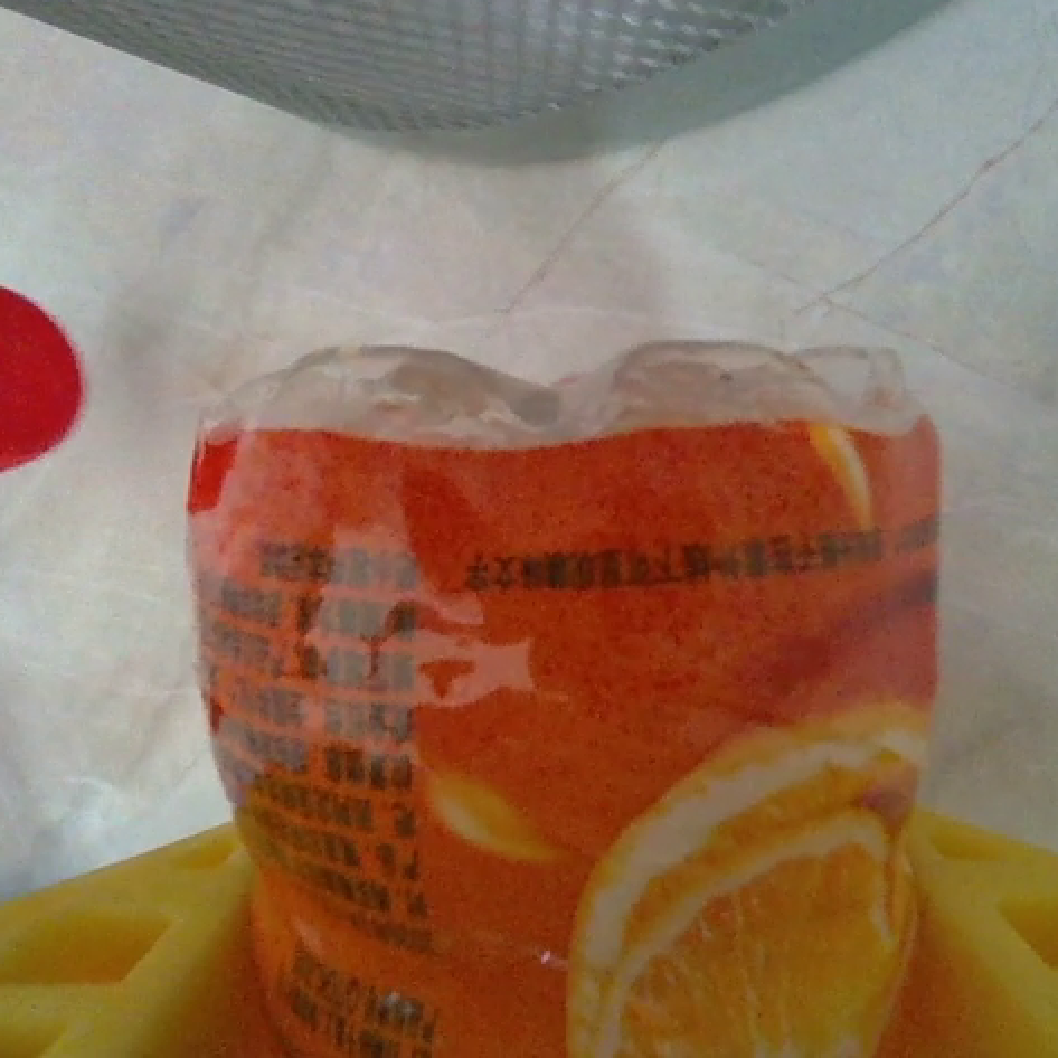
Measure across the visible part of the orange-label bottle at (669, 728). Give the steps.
Actual span ≈ 5.3 cm
Endpoints: (211, 728), (924, 728)
Span in pixels = 924 − 211 = 713 px
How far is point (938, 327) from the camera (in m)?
0.10
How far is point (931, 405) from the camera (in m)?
0.10
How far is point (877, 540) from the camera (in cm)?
6.0
